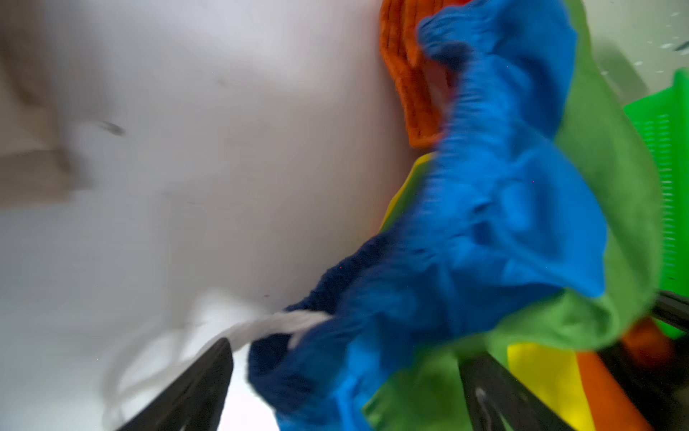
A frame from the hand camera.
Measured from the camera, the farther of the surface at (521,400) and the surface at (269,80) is the surface at (269,80).
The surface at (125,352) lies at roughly four inches from the camera.
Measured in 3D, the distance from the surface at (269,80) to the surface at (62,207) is four inches.
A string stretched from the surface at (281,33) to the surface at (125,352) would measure six inches.
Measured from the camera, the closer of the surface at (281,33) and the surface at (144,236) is the surface at (144,236).
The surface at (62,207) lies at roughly four inches from the camera.
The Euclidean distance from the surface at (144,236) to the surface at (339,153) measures four inches.
